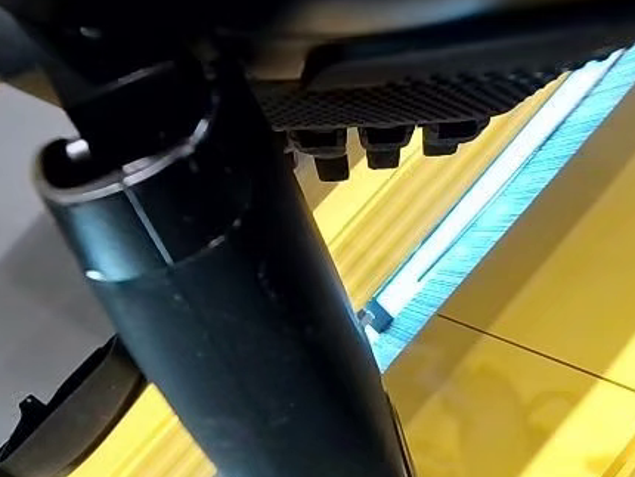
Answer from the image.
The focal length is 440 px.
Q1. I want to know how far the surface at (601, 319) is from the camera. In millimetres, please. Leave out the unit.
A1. 528

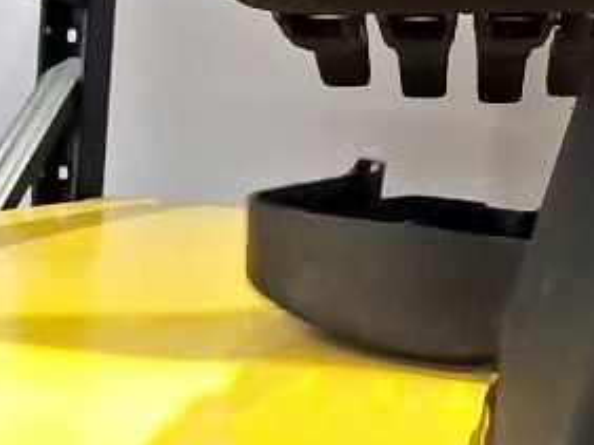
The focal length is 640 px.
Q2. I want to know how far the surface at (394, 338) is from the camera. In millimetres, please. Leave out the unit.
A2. 210

